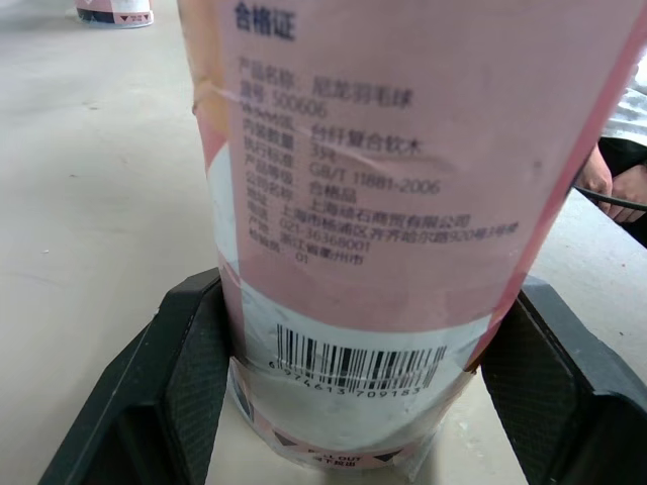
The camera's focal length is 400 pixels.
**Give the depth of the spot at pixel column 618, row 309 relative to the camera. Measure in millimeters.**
Roughly 137 mm.

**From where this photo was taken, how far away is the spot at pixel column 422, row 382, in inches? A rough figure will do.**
Maybe 3 in.

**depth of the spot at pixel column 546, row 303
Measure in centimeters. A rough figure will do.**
Close to 7 cm.

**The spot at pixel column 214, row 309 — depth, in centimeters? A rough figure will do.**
Looks like 8 cm.

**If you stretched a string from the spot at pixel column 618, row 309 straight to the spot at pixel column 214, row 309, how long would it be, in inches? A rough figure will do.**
The distance is about 5 in.

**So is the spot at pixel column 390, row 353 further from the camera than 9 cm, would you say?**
No.

